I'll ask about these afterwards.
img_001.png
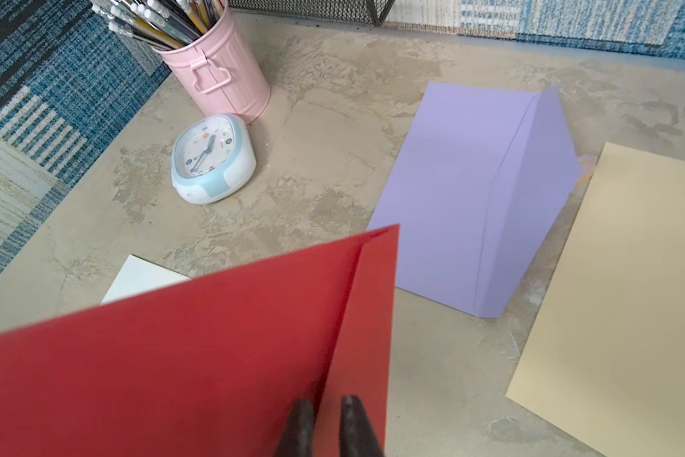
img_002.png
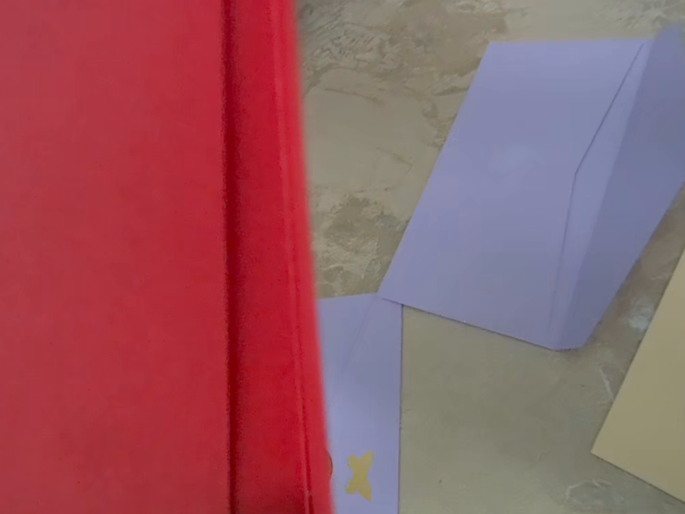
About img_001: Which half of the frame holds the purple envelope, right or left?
Right

